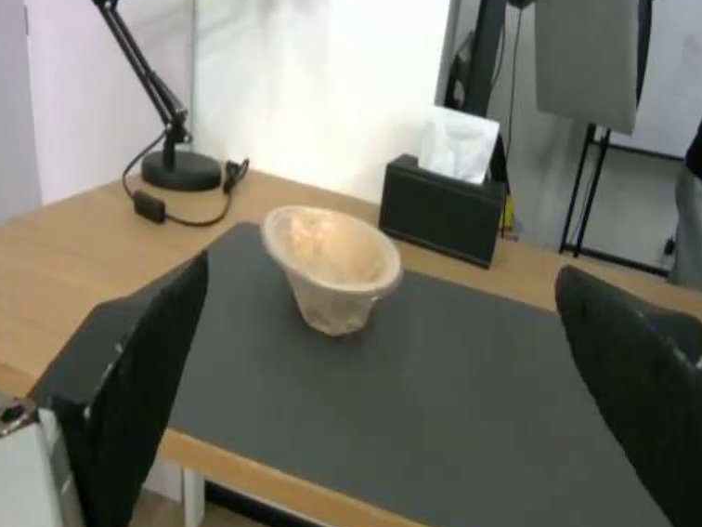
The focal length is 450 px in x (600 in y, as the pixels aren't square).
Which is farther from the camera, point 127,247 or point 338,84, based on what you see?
point 338,84

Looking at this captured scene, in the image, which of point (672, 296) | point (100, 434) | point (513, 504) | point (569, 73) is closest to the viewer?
point (100, 434)

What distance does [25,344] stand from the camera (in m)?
0.41

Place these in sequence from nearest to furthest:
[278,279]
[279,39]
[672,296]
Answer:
[278,279]
[672,296]
[279,39]

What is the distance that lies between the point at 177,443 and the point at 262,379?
0.09 m

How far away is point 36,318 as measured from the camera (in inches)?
17.26

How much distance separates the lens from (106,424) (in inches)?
3.09

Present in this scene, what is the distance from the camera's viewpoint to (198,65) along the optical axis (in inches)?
39.09

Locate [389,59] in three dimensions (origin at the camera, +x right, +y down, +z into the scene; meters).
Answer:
(0.076, -0.302, 0.902)

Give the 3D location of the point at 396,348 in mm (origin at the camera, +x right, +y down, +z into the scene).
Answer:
(50, 71, 505)

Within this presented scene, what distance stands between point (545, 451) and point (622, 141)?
2.72 metres

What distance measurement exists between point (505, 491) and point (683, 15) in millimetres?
2733

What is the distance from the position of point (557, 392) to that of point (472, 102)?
649mm

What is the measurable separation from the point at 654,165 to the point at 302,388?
3.04 m

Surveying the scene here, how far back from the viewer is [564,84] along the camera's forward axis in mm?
2000

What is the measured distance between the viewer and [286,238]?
1.831ft

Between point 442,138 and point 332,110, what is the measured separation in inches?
9.92

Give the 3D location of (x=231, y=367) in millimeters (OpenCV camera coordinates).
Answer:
(-114, 75, 427)

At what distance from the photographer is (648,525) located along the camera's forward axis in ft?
1.18

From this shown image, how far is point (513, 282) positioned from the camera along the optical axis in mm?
737

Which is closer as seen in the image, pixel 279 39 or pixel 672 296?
pixel 672 296

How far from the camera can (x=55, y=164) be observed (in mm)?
1091

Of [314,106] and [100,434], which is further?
[314,106]
